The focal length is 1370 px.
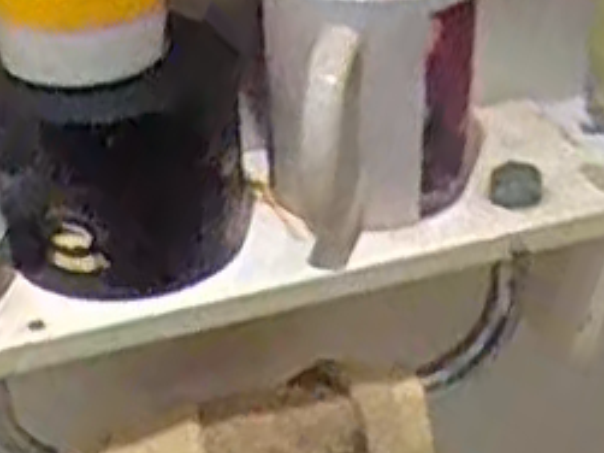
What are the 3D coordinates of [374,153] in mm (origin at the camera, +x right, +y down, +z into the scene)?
(26, -26, 499)

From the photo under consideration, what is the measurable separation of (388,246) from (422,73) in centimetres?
7.2

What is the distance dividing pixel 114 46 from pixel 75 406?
164mm

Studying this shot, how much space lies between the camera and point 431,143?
1.652 ft

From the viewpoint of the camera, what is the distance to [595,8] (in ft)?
1.842

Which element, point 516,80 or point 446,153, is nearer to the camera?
point 446,153

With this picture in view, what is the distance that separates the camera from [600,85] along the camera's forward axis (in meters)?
0.568

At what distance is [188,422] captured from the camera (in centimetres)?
53.1

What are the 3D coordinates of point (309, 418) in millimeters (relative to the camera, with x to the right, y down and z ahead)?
(3, 77, 548)

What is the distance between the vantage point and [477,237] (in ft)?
1.725

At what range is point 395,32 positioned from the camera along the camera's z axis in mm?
470

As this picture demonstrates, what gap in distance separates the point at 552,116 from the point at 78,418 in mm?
235

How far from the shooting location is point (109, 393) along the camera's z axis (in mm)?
553

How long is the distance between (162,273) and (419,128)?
10.7cm

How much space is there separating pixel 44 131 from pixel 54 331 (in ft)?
0.224

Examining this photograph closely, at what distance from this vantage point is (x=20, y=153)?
0.477 meters

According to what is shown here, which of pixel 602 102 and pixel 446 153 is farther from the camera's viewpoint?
pixel 602 102

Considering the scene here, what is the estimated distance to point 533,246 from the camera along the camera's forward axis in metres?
0.525

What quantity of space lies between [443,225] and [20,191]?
0.519ft

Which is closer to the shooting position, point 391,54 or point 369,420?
point 391,54

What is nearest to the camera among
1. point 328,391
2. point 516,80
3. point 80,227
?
point 80,227

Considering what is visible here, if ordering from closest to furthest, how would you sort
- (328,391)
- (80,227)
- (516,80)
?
(80,227)
(328,391)
(516,80)

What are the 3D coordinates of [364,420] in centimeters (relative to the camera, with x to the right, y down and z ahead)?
(2.6, 7.9, 55.8)
